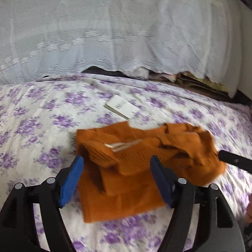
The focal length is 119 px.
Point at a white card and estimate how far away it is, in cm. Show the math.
Position in the image: (121, 107)
Edge pixels: (109, 99), (135, 113)
Size in the image = √((135 - 109)² + (113 - 99)²) = 30 px
Real size ≈ 8.6 cm
Distance = focal length × real size / size in the image = 119 × 8.6 / 30 = 34.1 cm
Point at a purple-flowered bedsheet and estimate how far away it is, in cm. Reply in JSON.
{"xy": [21, 132], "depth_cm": 20.4}
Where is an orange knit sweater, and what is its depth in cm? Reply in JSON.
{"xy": [137, 170], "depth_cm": 14.9}
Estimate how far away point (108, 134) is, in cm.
22.9
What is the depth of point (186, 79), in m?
0.50
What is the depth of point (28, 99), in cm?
29.3
